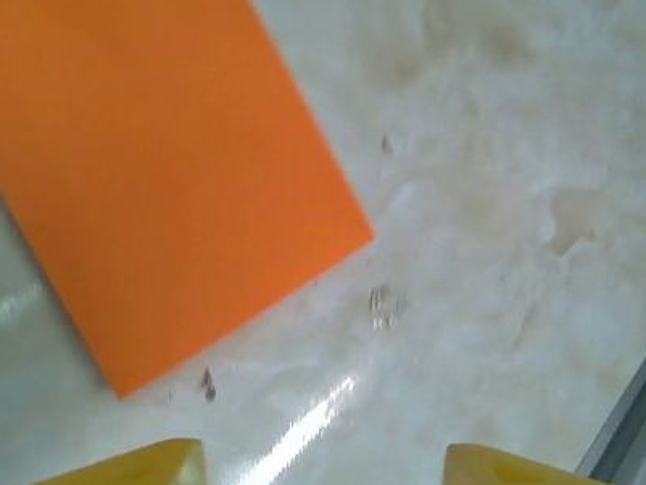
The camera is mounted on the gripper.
What's the 3D distance pixel (33, 16) to pixel (579, 265)? A rough figure will do.
Just about 22 cm.
What's the 3D distance pixel (41, 26) to pixel (339, 416)? A rough figure will do.
Just about 14 cm.
What's the 3D distance pixel (18, 360) to pixel (643, 387)? A rough figure will do.
Just about 26 cm.
Where along the depth axis is pixel (33, 16), counting from the camera? A rough figure will do.
Roughly 16 cm from the viewpoint.
